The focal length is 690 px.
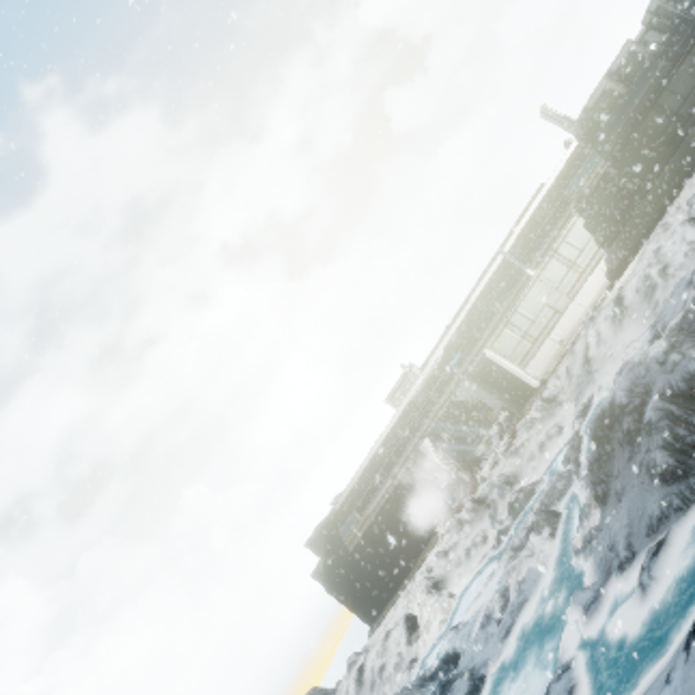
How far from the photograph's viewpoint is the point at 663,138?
27862mm

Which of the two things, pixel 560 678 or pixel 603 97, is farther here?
pixel 603 97

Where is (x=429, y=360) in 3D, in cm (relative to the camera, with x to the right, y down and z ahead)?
(416, 39, 3600)

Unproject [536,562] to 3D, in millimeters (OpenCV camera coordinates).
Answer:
(4918, 5446, 19231)

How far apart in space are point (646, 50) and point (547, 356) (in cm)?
1389

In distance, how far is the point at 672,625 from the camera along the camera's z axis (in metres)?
11.7

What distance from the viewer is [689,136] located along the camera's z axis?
2761 centimetres

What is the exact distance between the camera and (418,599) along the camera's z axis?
1124 inches

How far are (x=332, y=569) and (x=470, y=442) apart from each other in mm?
10943

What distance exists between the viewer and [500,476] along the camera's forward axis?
89.8ft

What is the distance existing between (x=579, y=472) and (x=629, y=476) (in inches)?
242

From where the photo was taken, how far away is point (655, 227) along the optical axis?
1123 inches

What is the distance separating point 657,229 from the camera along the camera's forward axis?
2818cm

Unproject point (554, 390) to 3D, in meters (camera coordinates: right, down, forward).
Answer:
(8.36, 1.51, 28.97)

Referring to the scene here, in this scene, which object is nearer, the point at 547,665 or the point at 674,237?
the point at 547,665

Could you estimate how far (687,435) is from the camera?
13.1m

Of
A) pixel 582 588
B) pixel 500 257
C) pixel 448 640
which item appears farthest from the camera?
pixel 500 257

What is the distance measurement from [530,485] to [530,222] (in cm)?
1289

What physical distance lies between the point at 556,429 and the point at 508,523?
381cm

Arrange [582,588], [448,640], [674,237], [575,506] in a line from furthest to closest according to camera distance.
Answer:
[674,237] > [448,640] > [575,506] > [582,588]

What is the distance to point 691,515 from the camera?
41.6 ft

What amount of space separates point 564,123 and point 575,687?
29419 mm

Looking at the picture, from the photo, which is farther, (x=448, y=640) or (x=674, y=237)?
(x=674, y=237)
